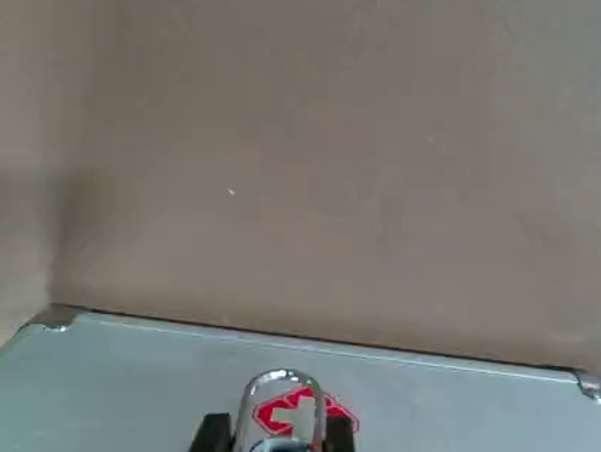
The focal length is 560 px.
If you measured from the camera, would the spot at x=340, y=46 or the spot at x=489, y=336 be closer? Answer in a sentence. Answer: Comparing the spot at x=340, y=46 and the spot at x=489, y=336, the smaller distance from the camera belongs to the spot at x=340, y=46.
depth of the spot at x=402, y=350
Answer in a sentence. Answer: The estimated depth of the spot at x=402, y=350 from the camera is 22.7 cm.
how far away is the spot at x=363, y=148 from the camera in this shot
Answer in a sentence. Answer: The range from the camera to the spot at x=363, y=148 is 20.3 cm.
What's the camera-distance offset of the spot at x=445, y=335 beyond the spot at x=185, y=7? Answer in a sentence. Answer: The depth offset of the spot at x=445, y=335 relative to the spot at x=185, y=7 is 3.2 cm.
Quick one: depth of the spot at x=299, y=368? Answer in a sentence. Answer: Along the camera's viewing axis, the spot at x=299, y=368 is 20.5 cm out.
